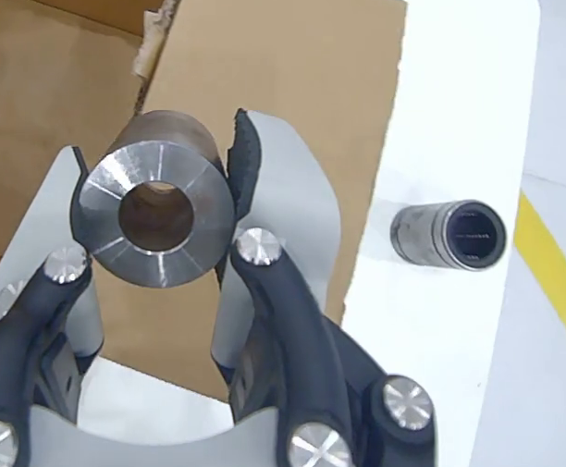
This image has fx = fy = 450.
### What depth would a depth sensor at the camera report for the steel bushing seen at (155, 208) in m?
0.106 m.

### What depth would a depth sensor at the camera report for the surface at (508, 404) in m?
1.126 m.

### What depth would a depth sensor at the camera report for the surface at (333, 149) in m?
0.228 m.

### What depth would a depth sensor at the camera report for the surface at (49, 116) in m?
0.325 m.

